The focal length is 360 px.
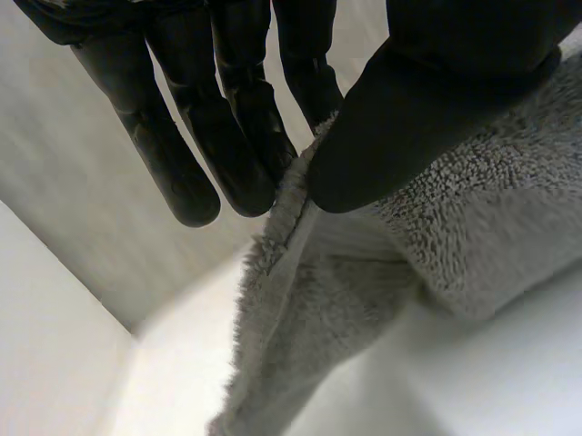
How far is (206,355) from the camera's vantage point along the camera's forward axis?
45.3 centimetres

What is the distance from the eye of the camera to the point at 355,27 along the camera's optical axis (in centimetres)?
63.7

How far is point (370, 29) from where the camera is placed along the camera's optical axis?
0.645 meters

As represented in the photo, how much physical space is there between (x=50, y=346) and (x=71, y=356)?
33 millimetres

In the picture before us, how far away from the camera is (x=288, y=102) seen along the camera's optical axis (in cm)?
63.6

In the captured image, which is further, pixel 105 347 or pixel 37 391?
pixel 105 347

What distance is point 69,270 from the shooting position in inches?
23.77

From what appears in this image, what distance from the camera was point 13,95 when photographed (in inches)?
21.07

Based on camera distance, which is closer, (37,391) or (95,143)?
(37,391)

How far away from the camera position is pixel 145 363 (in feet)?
1.698

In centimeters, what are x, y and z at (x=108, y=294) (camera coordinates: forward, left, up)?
(63.1, 32.6, -13.1)

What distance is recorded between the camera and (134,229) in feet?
2.030

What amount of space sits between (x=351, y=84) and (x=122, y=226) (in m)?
0.483

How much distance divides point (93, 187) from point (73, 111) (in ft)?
0.402

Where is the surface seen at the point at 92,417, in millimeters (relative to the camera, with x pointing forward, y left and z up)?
(446, 252, -248)

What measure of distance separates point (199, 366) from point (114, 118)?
0.410 m

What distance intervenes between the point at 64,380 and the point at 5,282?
0.151 m

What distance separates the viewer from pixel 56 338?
0.479 meters

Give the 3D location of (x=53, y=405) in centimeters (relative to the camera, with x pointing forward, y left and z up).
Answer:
(41.1, 27.8, -21.5)

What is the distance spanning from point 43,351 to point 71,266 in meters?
0.192

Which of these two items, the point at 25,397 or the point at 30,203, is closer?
the point at 25,397
